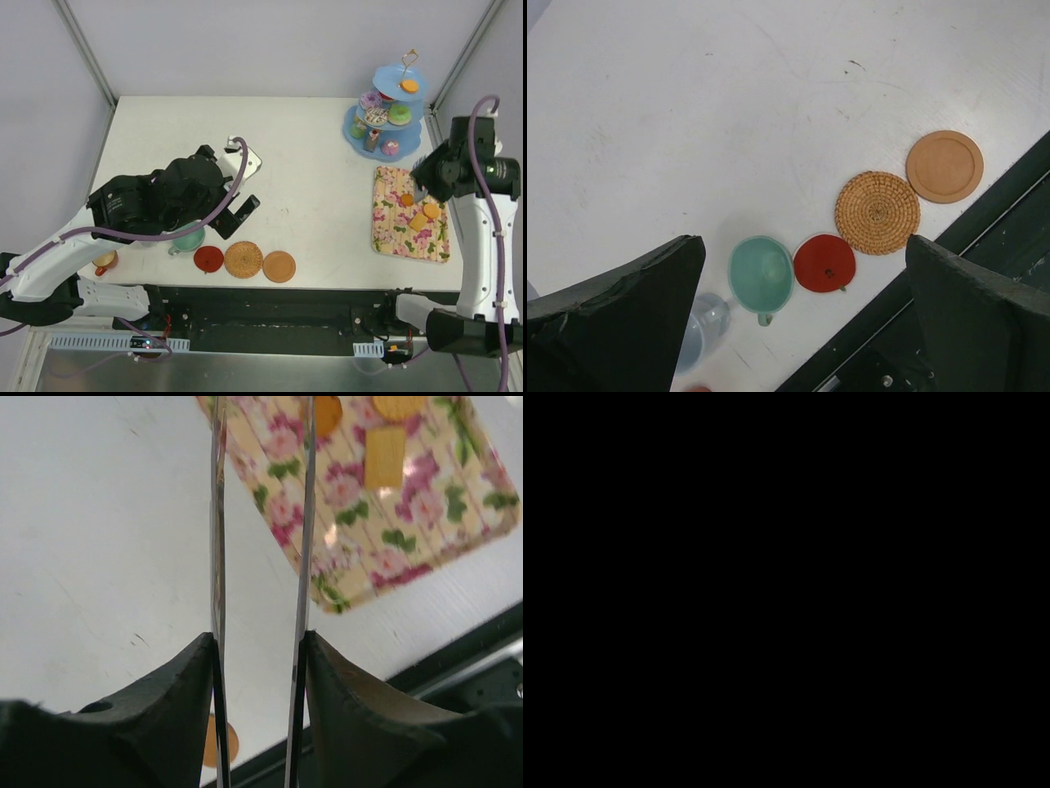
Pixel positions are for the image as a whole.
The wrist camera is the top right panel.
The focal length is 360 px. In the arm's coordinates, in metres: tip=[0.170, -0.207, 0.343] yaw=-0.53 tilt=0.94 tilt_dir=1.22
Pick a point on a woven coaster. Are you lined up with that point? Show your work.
Woven coaster: pixel (877, 212)
Going straight down, the gripper lands at: (863, 223)
Gap right in the picture ~ 0.018 m
Gap up in the picture ~ 0.014 m
Picture right, in the arm's axes = (cos(yaw), sin(yaw)) = (cos(-0.53), sin(-0.53)) = (0.863, -0.506)
Picture up, in the arm's axes = (-sin(yaw), cos(yaw)) = (0.506, 0.863)
Move = gap right * picture right + gap up * picture up = 0.018 * (0.863, -0.506) + 0.014 * (0.506, 0.863) = (0.023, 0.003) m
Goal = tip + move = (0.170, -0.207) + (0.023, 0.003) = (0.193, -0.204) m
Length of the move = sqrt(0.023**2 + 0.003**2) = 0.023 m
Lined up (within 0.02 m)? 0.023 >= 0.02, so no
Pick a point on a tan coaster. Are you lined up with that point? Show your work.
Tan coaster: pixel (944, 166)
Going straight down, the gripper lands at: (863, 223)
Gap right in the picture ~ 0.100 m
Gap up in the picture ~ 0.073 m
Picture right, in the arm's axes = (cos(yaw), sin(yaw)) = (cos(-0.53), sin(-0.53)) = (0.863, -0.506)
Picture up, in the arm's axes = (-sin(yaw), cos(yaw)) = (0.506, 0.863)
Move = gap right * picture right + gap up * picture up = 0.100 * (0.863, -0.506) + 0.073 * (0.506, 0.863) = (0.123, 0.012) m
Goal = tip + move = (0.170, -0.207) + (0.123, 0.012) = (0.293, -0.195) m
Length of the move = sqrt(0.123**2 + 0.012**2) = 0.124 m
Lined up (within 0.02 m)? 0.124 >= 0.02, so no
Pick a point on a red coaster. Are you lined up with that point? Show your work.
Red coaster: pixel (824, 263)
Going straight down, the gripper lands at: (863, 223)
Gap right in the picture ~ -0.053 m
Gap up in the picture ~ -0.053 m
Picture right, in the arm's axes = (cos(yaw), sin(yaw)) = (cos(-0.53), sin(-0.53)) = (0.863, -0.506)
Picture up, in the arm's axes = (-sin(yaw), cos(yaw)) = (0.506, 0.863)
Move = gap right * picture right + gap up * picture up = -0.053 * (0.863, -0.506) + (-0.053) * (0.506, 0.863) = (-0.073, -0.019) m
Goal = tip + move = (0.170, -0.207) + (-0.073, -0.019) = (0.097, -0.226) m
Length of the move = sqrt((-0.073)**2 + (-0.019)**2) = 0.075 m
Lined up (within 0.02 m)? 0.075 >= 0.02, so no
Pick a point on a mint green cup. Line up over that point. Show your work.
Mint green cup: pixel (761, 273)
Going straight down, the gripper lands at: (863, 223)
Gap right in the picture ~ -0.139 m
Gap up in the picture ~ -0.069 m
Picture right, in the arm's axes = (cos(yaw), sin(yaw)) = (cos(-0.53), sin(-0.53)) = (0.863, -0.506)
Picture up, in the arm's axes = (-sin(yaw), cos(yaw)) = (0.506, 0.863)
Move = gap right * picture right + gap up * picture up = -0.139 * (0.863, -0.506) + (-0.069) * (0.506, 0.863) = (-0.155, 0.011) m
Goal = tip + move = (0.170, -0.207) + (-0.155, 0.011) = (0.015, -0.196) m
Length of the move = sqrt((-0.155)**2 + 0.011**2) = 0.155 m
Lined up before the move (within 0.02 m)? 0.155 >= 0.02, so no
